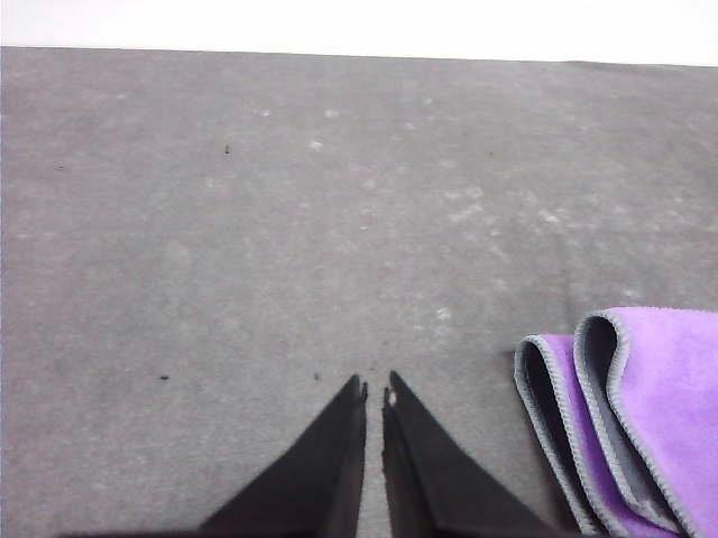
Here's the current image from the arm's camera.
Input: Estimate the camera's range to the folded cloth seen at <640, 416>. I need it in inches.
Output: It's about 8.8 in away.
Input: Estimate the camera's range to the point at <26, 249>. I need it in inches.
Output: It's about 12.7 in away.
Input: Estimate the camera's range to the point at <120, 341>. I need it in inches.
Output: It's about 10.6 in away.
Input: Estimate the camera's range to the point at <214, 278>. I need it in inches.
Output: It's about 12.3 in away.
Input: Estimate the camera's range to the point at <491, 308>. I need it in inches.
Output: It's about 12.1 in away.
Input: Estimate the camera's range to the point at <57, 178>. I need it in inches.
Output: It's about 15.4 in away.
